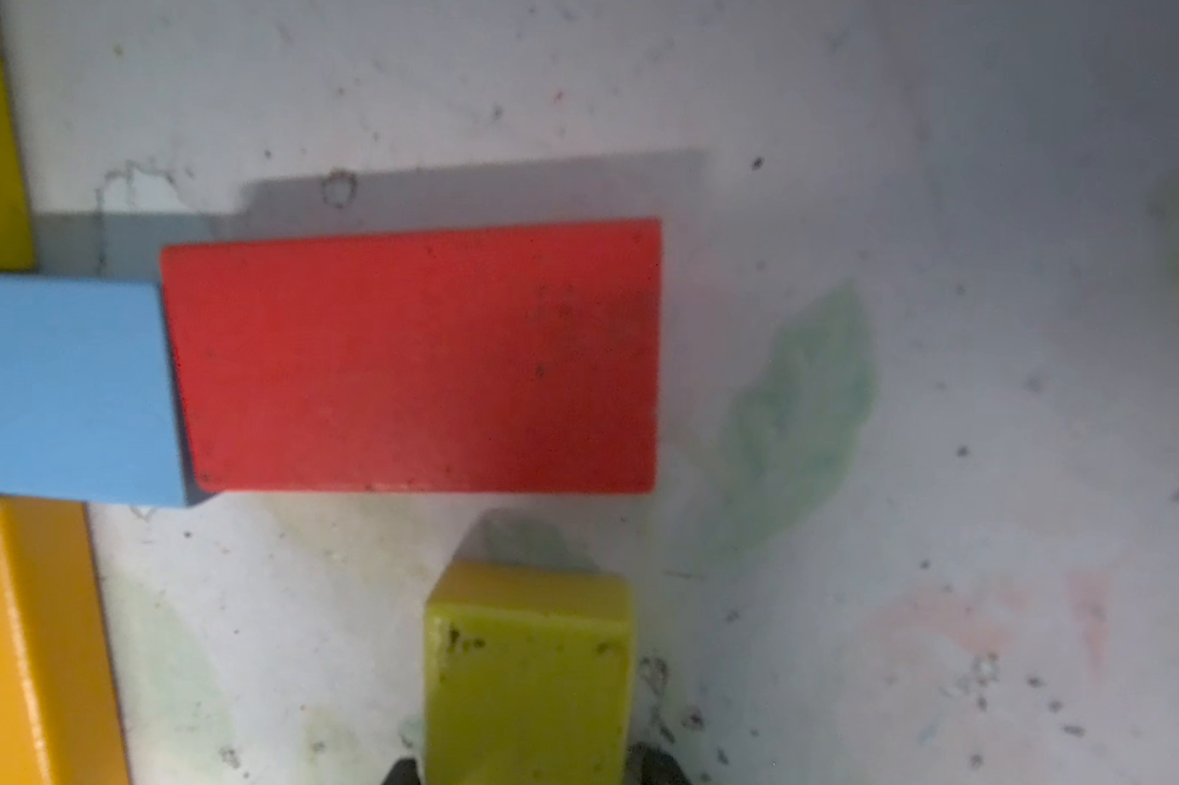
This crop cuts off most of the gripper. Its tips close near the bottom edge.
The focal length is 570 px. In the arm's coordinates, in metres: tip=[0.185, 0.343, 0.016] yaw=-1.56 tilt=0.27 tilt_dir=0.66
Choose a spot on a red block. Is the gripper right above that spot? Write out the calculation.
Red block: pixel (416, 356)
Going straight down, the gripper lands at: (516, 775)
Gap right in the image ≈ -0.009 m
Gap up in the image ≈ 0.066 m
Image right, in the arm's axes = (cos(yaw), sin(yaw)) = (cos(-1.56), sin(-1.56)) = (0.011, -1.000)
Image up, in the arm's axes = (-sin(yaw), cos(yaw)) = (1.000, 0.011)
Move = gap right · image right + gap up · image up = -0.009 · (0.011, -1.000) + 0.066 · (1.000, 0.011) = (0.066, 0.010) m
Goal = tip + move = (0.185, 0.343) + (0.066, 0.010) = (0.251, 0.353) m
Distance to move = √(0.066² + 0.010²) = 0.067 m
Lined up (within 0.02 m)? 0.067 ≥ 0.02, so no
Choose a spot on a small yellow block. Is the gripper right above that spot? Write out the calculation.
Small yellow block: pixel (530, 719)
Going straight down, the gripper lands at: (516, 775)
Gap right in the image ≈ 0.004 m
Gap up in the image ≈ 0.021 m
Image right, in the arm's axes = (cos(yaw), sin(yaw)) = (cos(-1.56), sin(-1.56)) = (0.011, -1.000)
Image up, in the arm's axes = (-sin(yaw), cos(yaw)) = (1.000, 0.011)
Move = gap right · image right + gap up · image up = 0.004 · (0.011, -1.000) + 0.021 · (1.000, 0.011) = (0.021, -0.004) m
Goal = tip + move = (0.185, 0.343) + (0.021, -0.004) = (0.206, 0.339) m
Distance to move = √(0.021² + (-0.004)²) = 0.021 m
Lined up (within 0.02 m)? 0.021 ≥ 0.02, so no
